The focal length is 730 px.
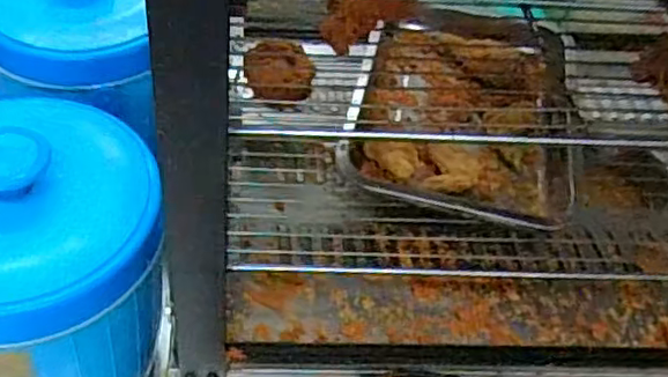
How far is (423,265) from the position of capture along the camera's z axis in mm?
682

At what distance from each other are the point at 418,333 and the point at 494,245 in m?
0.126

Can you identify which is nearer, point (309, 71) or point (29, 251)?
point (29, 251)

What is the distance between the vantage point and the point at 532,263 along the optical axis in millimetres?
691

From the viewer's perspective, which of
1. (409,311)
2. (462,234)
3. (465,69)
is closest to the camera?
(409,311)

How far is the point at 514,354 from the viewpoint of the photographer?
2.066 feet

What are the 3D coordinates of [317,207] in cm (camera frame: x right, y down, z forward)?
(-1.7, 1.8, 70.7)

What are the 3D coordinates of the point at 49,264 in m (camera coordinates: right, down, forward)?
(-0.200, 0.053, 0.496)

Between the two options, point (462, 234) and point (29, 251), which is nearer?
point (29, 251)

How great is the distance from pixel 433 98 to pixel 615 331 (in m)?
0.280

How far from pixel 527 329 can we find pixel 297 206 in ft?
0.756

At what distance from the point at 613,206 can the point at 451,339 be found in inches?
9.30

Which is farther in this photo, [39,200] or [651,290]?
[651,290]

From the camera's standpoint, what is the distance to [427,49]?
2.669 ft

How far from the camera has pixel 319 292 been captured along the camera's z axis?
635 millimetres

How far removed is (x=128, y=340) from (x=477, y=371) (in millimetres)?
285

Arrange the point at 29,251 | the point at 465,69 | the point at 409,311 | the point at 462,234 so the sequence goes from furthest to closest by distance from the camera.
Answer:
the point at 465,69, the point at 462,234, the point at 409,311, the point at 29,251

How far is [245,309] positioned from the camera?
611 millimetres

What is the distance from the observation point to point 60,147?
0.516 metres

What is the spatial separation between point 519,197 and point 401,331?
0.554 feet

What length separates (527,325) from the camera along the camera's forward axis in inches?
25.28

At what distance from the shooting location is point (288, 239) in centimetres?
67.4

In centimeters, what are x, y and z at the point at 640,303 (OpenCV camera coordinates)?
(26.4, 9.9, 66.8)
